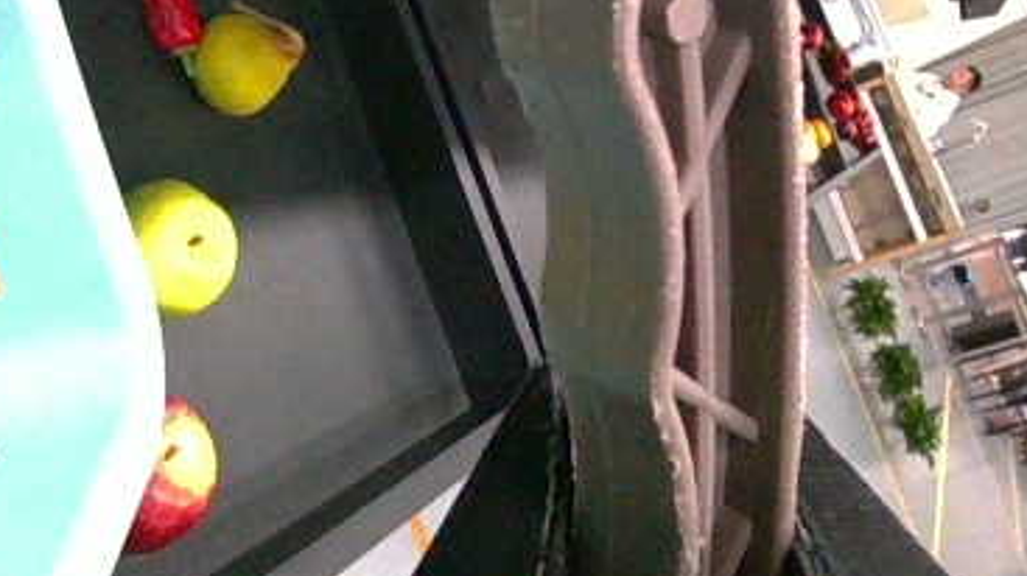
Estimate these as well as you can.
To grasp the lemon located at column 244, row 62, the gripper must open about 2.4 inches.
